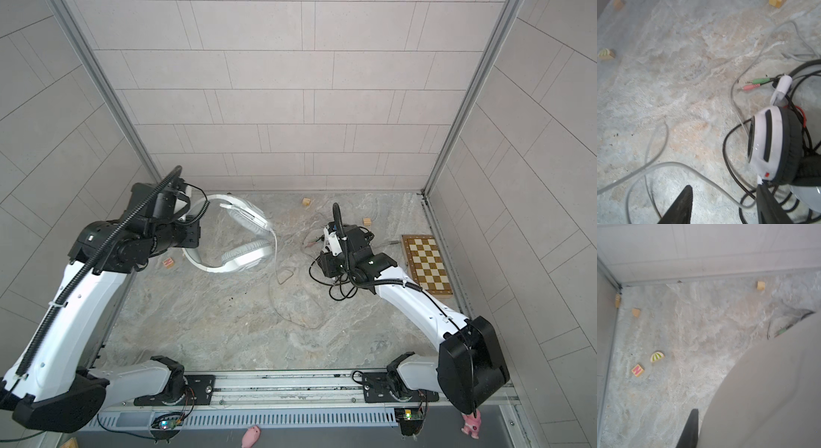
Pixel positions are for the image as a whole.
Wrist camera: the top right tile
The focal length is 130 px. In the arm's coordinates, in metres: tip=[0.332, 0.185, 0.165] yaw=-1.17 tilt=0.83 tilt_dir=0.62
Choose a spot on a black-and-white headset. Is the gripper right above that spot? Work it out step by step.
Black-and-white headset: pixel (774, 141)
Where the gripper would land: (741, 177)
Offset right in the image ≈ 0.049 m
Offset up in the image ≈ 0.041 m
Image right, in the arm's axes = (cos(yaw), sin(yaw)) = (cos(-1.17), sin(-1.17)) = (0.390, -0.921)
Image up, in the arm's axes = (-sin(yaw), cos(yaw)) = (0.921, 0.390)
Move = offset right * image right + offset up * image up = 0.049 * (0.390, -0.921) + 0.041 * (0.921, 0.390) = (0.057, -0.029) m
Target = tip + move = (0.332, 0.185) + (0.057, -0.029) = (0.389, 0.156) m
Length of the move = sqrt(0.057^2 + (-0.029)^2) = 0.064 m
Lined up (within 0.02 m)? 0.064 >= 0.02, so no
